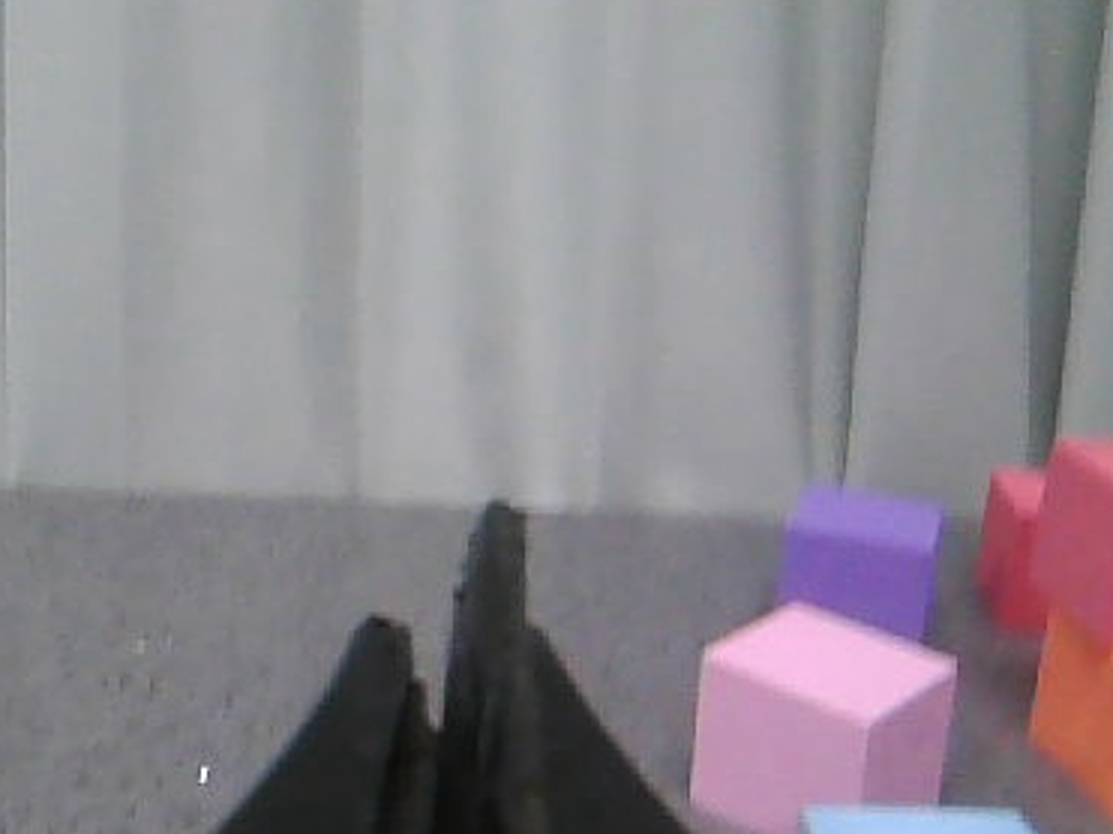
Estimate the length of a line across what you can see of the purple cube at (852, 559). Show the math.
Physical size ≈ 6.0 cm
Edges: (783, 548), (934, 572)
Size in the image = √((934 − 783)² + (572 − 548)²) = 153 px
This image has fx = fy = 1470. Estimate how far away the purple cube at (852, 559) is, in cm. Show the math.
Distance from the camera = focal length × physical size / size in the image = 1470 × 6.0 / 153 = 57.6 cm
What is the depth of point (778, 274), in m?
0.766
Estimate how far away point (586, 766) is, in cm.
9.5
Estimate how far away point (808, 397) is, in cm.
78.8
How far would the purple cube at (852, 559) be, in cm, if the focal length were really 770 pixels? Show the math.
Distance from the camera = focal length × physical size / size in the image = 770 × 6.0 / 153 = 30.2 cm
